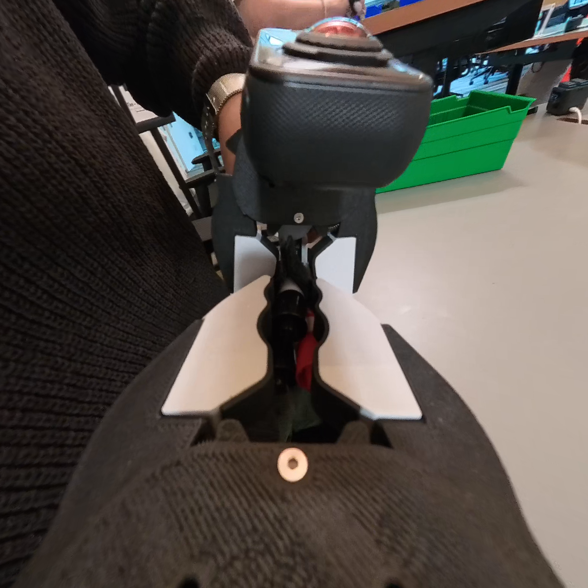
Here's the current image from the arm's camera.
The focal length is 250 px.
What distance is the pale bench @ x=477, y=302 from the camera at? Use cm. roughly 25.5cm
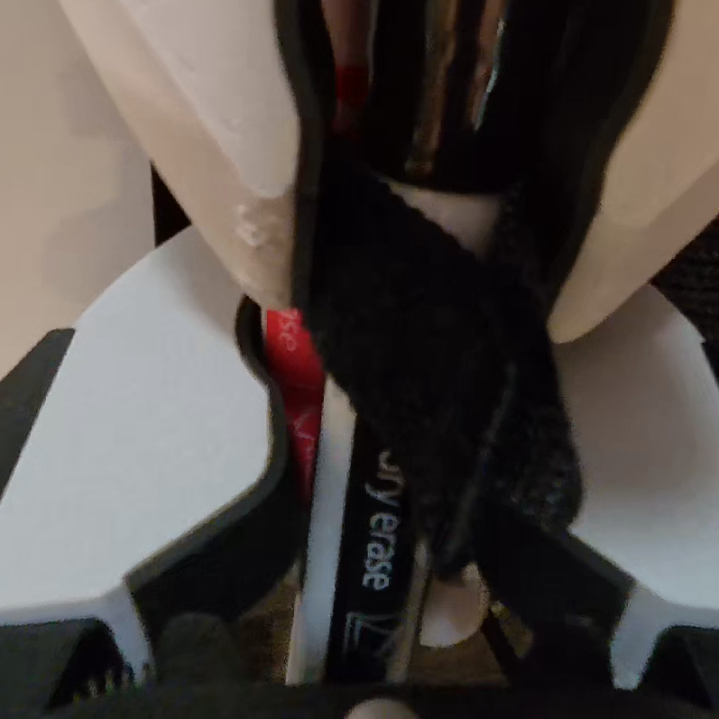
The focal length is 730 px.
What distance is the loose strap @ x=429, y=359 from the camera at? Use cm. roughly 6.2cm
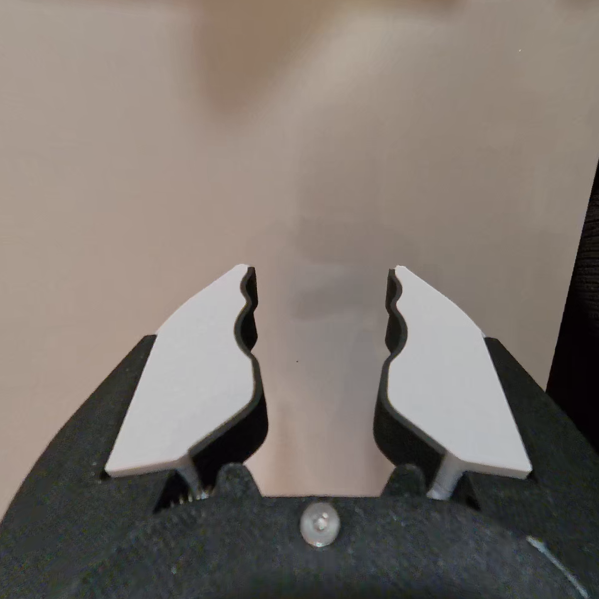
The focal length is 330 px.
What distance is pixel x=328, y=11 from the camera at? Use cm. roughly 19.0cm
